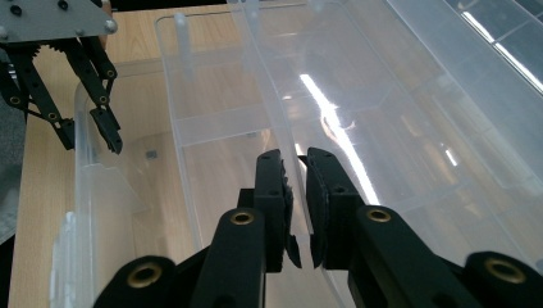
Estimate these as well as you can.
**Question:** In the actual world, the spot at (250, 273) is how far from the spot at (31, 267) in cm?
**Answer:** About 29.9 cm

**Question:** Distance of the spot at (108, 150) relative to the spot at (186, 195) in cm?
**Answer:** About 8.6 cm

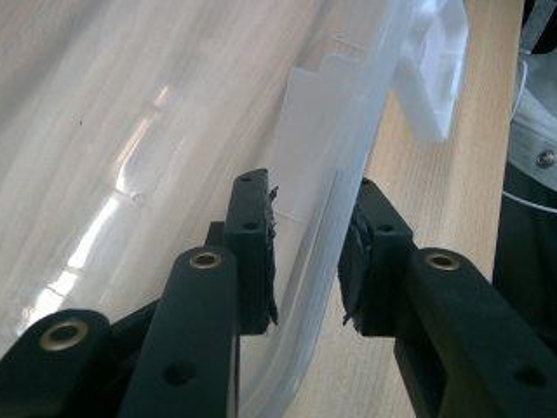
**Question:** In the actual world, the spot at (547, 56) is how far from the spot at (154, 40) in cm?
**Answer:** About 26.5 cm

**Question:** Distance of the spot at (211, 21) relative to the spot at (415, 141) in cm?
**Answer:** About 13.9 cm

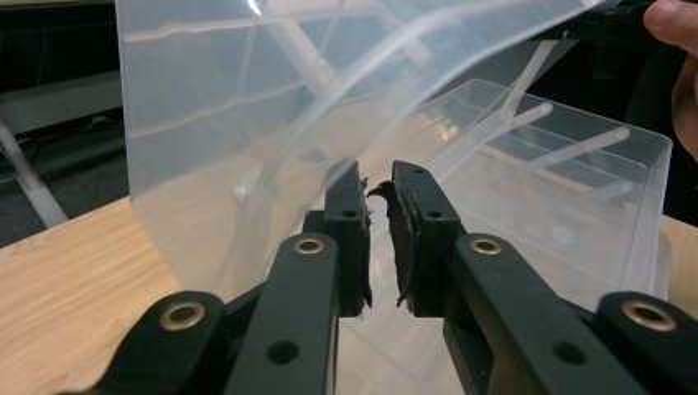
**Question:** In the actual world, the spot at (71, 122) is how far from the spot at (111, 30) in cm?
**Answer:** About 49.8 cm

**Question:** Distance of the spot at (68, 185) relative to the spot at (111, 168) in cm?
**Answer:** About 17.1 cm

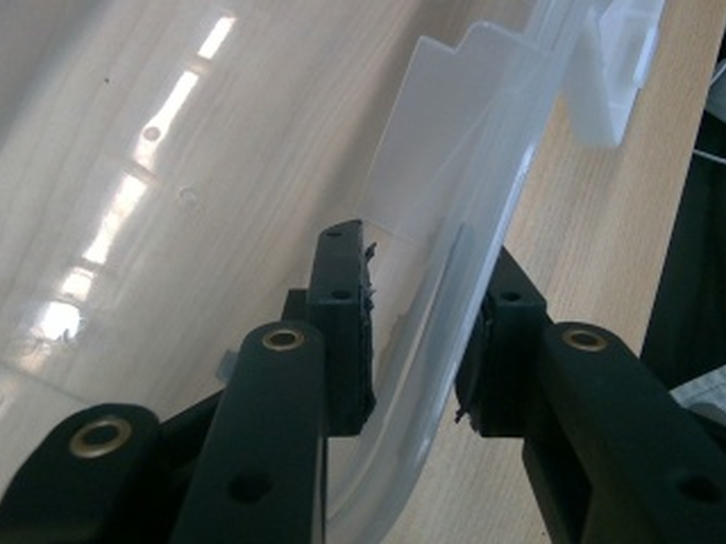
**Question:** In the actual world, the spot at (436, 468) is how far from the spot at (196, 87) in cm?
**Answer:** About 15.7 cm

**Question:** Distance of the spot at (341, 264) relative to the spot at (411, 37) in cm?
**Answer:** About 14.2 cm

